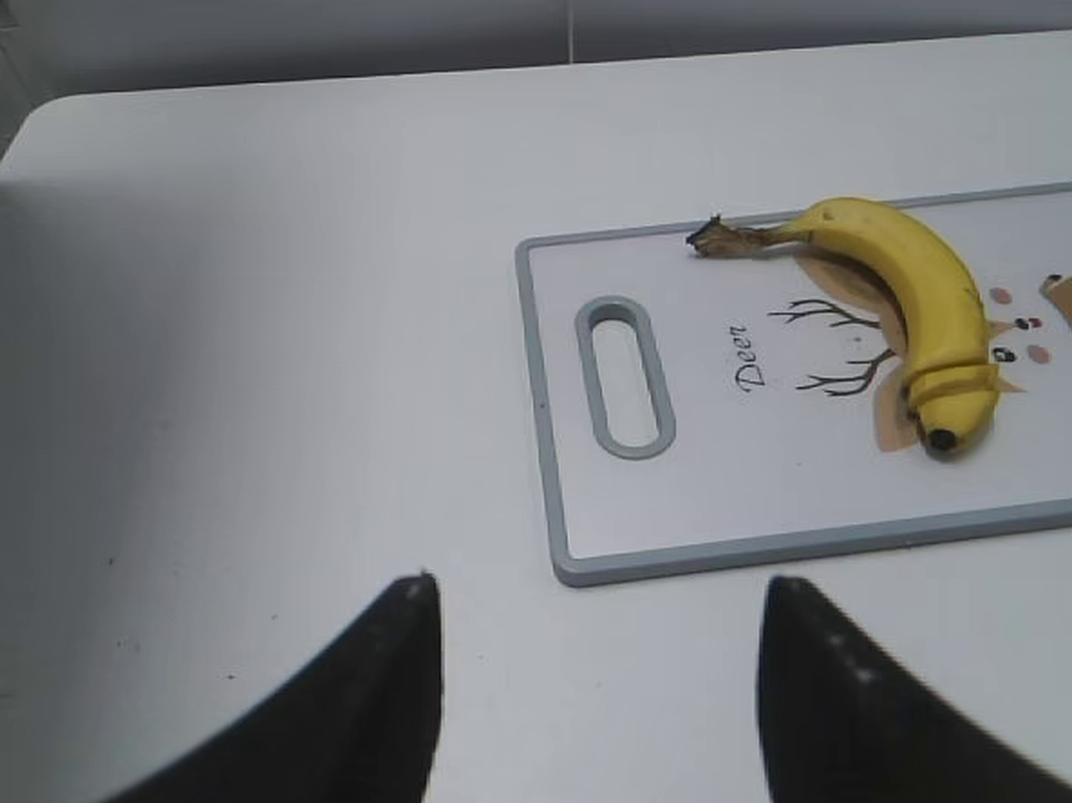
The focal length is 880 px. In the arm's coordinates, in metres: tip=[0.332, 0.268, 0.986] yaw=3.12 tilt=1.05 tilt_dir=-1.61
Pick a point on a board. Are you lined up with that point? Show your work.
Board: at (724, 509)
Going straight down, the gripper lands: below the image
Error right in the image ≈ 0.068 m
Error up in the image ≈ 0.168 m
Image right, in the arm's axes = (cos(yaw), sin(yaw)) = (cos(3.12), sin(3.12)) = (-1.000, 0.022)
Image up, in the arm's axes = (-sin(yaw), cos(yaw)) = (-0.022, -1.000)
Move = error right · image right + error up · image up = 0.068 · (-1.000, 0.022) + 0.168 · (-0.022, -1.000) = (-0.072, -0.167) m
Target = tip + move = (0.332, 0.268) + (-0.072, -0.167) = (0.260, 0.101) m
Length of the move = √((-0.072)² + (-0.167)²) = 0.182 m
Lined up (within 0.02 m)? 0.182 ≥ 0.02, so no
